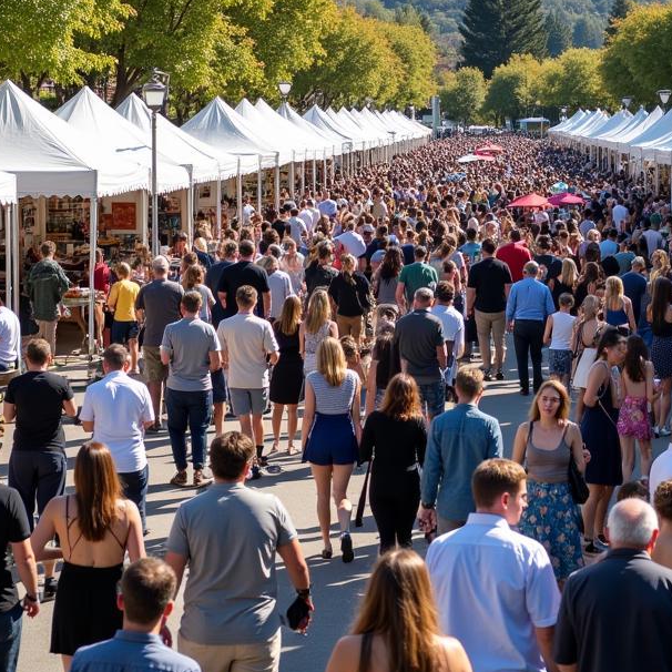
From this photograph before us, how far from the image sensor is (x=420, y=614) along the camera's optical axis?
12.6ft

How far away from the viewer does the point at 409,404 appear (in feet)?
26.6

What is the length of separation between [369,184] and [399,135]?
35041 mm

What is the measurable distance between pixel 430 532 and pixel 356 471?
5.45 meters

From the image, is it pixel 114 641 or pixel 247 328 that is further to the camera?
pixel 247 328

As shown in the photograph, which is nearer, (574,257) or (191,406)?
(191,406)

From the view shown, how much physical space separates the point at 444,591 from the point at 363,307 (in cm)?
1026

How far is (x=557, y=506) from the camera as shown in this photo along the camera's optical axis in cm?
727

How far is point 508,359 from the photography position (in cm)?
1945

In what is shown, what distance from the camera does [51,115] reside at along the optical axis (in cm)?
1907

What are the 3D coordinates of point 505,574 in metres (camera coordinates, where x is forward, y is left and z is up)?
(4.72, -0.59, -0.84)

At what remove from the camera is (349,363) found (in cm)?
1032

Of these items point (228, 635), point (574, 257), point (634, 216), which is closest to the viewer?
point (228, 635)

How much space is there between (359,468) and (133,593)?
8774 millimetres

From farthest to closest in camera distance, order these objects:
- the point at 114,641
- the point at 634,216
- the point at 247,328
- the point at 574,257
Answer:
the point at 634,216
the point at 574,257
the point at 247,328
the point at 114,641

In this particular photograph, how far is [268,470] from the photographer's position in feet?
40.8

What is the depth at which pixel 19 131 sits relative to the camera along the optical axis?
1825 centimetres

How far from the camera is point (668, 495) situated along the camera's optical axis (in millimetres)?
5363

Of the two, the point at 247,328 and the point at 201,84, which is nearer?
the point at 247,328

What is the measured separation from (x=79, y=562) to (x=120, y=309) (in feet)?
28.7

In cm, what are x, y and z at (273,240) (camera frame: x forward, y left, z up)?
(1744, 81, 124)

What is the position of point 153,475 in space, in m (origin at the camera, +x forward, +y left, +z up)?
(12.24, 1.63, -1.25)

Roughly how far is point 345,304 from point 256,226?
951 cm
